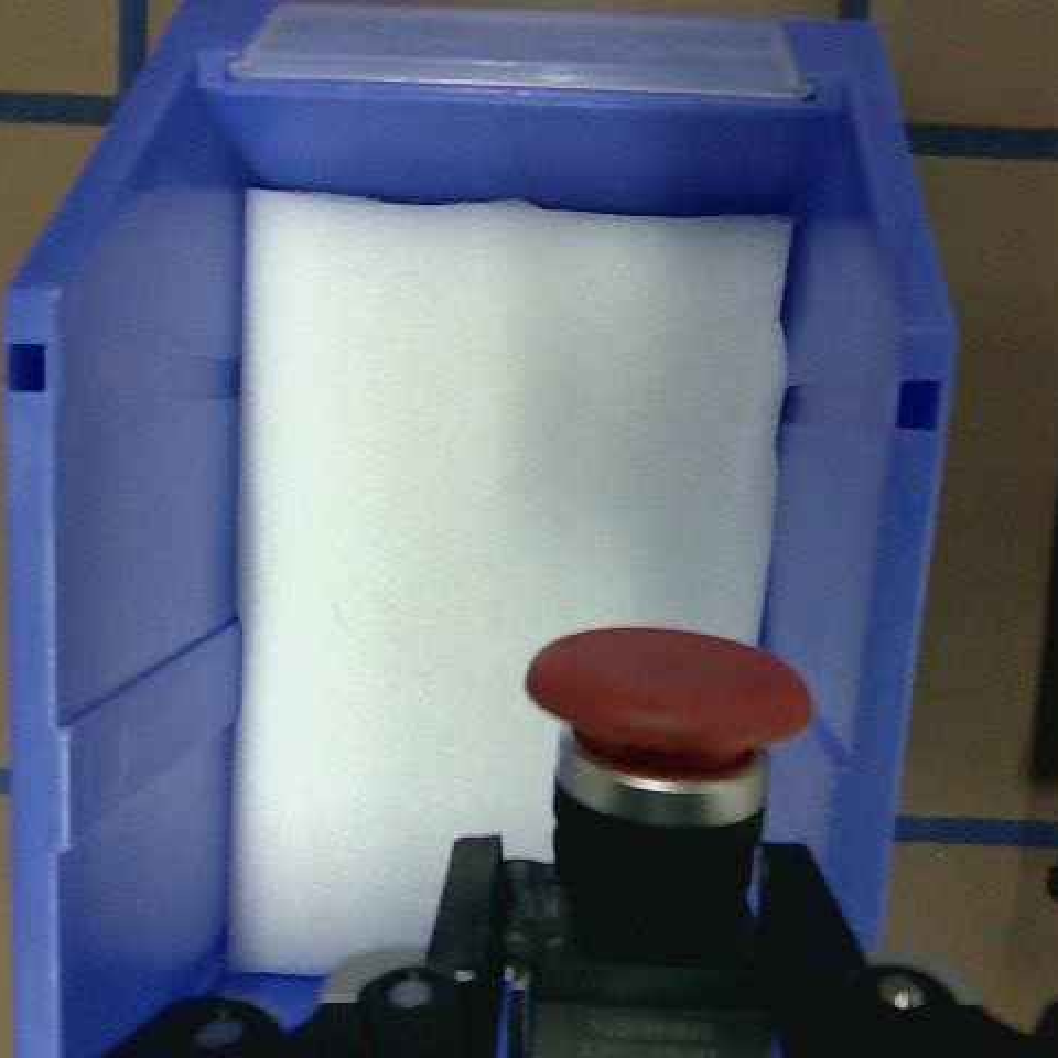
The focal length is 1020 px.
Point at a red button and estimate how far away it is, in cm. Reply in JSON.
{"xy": [671, 704], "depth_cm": 14.5}
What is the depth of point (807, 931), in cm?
12.9
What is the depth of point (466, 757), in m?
0.34
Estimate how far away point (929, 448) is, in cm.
22.3
